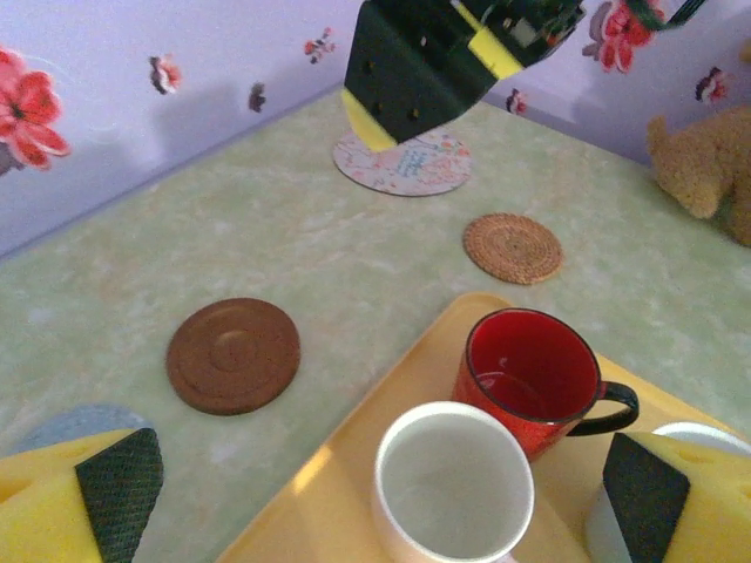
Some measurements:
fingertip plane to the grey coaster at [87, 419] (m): 0.17
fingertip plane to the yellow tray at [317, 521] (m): 0.12
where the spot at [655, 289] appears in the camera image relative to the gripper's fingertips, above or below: above
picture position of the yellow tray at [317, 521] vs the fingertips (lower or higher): lower
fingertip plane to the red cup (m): 0.22
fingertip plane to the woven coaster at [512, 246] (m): 0.39
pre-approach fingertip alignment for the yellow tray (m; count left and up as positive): (+0.04, -0.22)
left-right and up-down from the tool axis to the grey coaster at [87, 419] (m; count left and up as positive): (+0.22, -0.18)
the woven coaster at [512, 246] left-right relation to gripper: right
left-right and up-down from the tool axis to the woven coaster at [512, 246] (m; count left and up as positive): (-0.14, -0.14)
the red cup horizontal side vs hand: right
